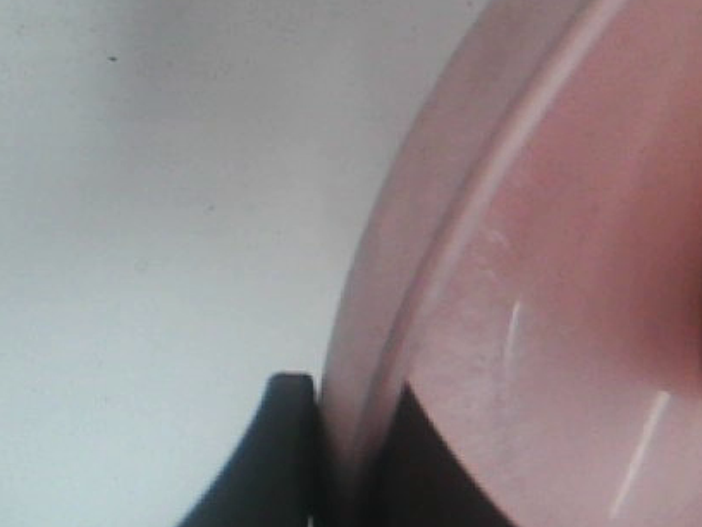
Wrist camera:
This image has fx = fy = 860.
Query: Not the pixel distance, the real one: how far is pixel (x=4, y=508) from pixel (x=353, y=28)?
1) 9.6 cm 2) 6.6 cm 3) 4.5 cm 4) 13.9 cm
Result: 4) 13.9 cm
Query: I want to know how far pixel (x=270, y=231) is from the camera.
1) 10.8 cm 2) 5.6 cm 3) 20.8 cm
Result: 3) 20.8 cm
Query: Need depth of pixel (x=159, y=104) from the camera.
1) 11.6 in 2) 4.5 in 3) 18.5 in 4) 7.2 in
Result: 4) 7.2 in
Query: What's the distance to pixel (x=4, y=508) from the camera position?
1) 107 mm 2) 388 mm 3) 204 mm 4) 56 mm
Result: 3) 204 mm
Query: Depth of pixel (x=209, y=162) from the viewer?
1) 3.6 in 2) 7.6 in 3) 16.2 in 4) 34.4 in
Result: 2) 7.6 in
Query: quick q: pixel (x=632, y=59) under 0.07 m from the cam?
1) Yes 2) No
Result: 2) No
